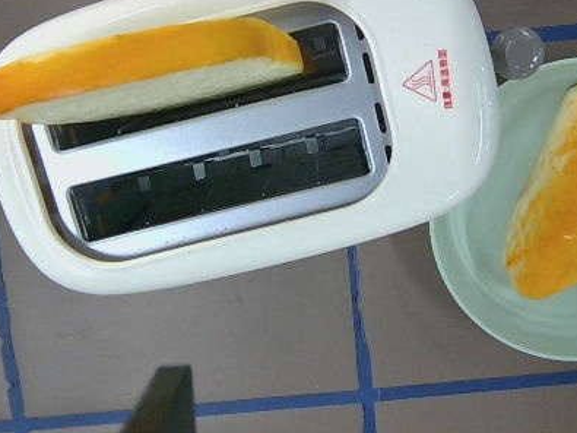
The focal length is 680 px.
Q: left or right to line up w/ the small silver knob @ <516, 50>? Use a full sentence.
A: Aligning the TCP with the small silver knob @ <516, 50> requires a shift to the right.
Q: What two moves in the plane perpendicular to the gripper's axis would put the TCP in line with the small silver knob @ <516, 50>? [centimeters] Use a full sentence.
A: To line the gripper up with the small silver knob @ <516, 50> in its own frame, it should move 6.5 centimeters to the right and 7.7 centimeters up.
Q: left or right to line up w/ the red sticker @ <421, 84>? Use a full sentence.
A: Aligning the TCP with the red sticker @ <421, 84> requires a shift to the right.
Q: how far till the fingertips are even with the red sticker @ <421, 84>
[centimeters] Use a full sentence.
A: The fingertips would come level with the red sticker @ <421, 84> after a forward move of 13.2 centimeters.
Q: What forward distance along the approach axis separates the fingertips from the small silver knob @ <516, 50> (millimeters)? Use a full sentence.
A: The approach depth from the fingertips to the small silver knob @ <516, 50> is about 157 millimeters.
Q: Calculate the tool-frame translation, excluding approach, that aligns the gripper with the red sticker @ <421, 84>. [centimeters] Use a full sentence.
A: In the end effector's frame, pointing the fingers straight at the red sticker @ <421, 84> calls for a shift of 2.0 centimeters to the right and 6.3 centimeters up.
